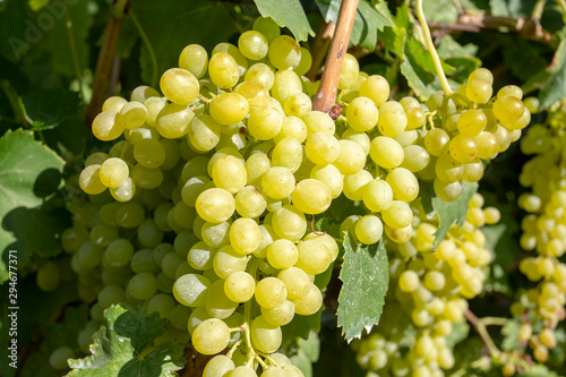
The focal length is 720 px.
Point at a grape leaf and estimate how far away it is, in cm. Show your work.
Position in the image: (362, 288)
Opposite edges: (354, 337), (368, 246)
Span in the image = √((368 - 354)² + (337 - 246)²) = 92 px
Real span ≈ 5.2 cm
Depth = focal length · real span / span in the image = 720 · 5.2 / 92 = 40.7 cm
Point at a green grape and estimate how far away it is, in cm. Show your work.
Position in the image: (179, 86)
Opposite edges: (163, 75), (196, 96)
Span in the image = √((196 - 163)² + (96 - 75)²) = 39 px
Real span ≈ 2.0 cm
Depth = focal length · real span / span in the image = 720 · 2.0 / 39 = 36.9 cm
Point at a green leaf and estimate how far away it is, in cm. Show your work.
Position in the image: (129, 348)
Opposite edges: (69, 360), (178, 344)
Span in the image = √((178 - 69)² + (360 - 344)²) = 110 px
Real span ≈ 5.9 cm
Depth = focal length · real span / span in the image = 720 · 5.9 / 110 = 38.6 cm
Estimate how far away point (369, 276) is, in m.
0.414
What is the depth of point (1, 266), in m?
0.464
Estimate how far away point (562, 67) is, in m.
0.573
